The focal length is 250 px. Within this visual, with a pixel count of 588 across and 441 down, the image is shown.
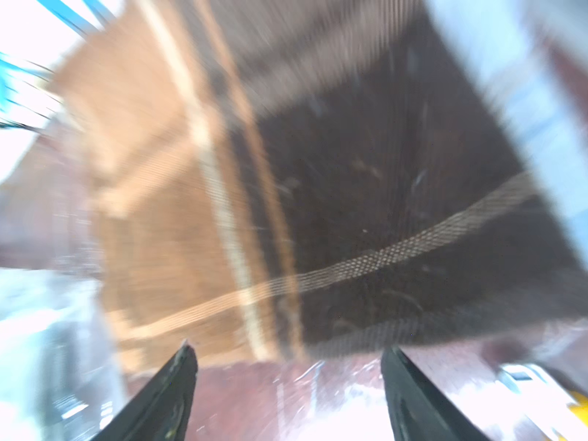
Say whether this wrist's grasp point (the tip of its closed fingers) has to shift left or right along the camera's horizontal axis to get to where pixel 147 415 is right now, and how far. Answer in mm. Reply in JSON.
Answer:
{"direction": "left", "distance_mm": 36}

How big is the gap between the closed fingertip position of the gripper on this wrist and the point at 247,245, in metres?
0.061

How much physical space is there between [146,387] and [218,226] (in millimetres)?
85

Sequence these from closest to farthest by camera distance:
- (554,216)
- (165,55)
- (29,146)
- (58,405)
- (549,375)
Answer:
(554,216) → (549,375) → (165,55) → (58,405) → (29,146)

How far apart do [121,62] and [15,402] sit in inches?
14.04

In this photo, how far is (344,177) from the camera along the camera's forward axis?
0.391ft

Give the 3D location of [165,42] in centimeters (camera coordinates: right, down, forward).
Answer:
(-8.8, -11.3, 16.5)

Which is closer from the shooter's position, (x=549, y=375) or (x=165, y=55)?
(x=549, y=375)

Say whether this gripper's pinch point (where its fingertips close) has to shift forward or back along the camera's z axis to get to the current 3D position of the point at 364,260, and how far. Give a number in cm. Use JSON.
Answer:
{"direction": "forward", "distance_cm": 2.5}

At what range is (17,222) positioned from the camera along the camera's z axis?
0.361 metres

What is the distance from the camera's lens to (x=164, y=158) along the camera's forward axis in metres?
0.167

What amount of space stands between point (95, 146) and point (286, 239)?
19.3 centimetres

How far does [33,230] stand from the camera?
1.123 ft

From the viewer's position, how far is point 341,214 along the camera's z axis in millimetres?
119

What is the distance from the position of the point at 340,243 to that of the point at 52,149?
0.437m

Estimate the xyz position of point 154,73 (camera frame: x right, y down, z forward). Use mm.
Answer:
(-98, -97, 170)

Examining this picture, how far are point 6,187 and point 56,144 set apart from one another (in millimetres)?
148

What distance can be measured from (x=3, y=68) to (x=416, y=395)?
52.9 centimetres

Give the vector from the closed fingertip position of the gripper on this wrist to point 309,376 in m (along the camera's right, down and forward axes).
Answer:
(0.014, 0.058, 0.089)

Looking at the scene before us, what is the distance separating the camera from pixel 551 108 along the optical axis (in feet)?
0.354

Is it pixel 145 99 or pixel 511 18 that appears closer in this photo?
pixel 511 18

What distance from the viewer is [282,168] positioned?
0.131m

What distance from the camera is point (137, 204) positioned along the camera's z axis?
0.590 feet

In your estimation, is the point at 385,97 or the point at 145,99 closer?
the point at 385,97

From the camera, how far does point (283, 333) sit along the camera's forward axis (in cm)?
13.7

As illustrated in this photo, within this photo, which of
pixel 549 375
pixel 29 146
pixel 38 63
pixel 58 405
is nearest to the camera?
pixel 549 375

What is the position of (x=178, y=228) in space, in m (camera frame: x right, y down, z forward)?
(-0.076, 0.004, 0.160)
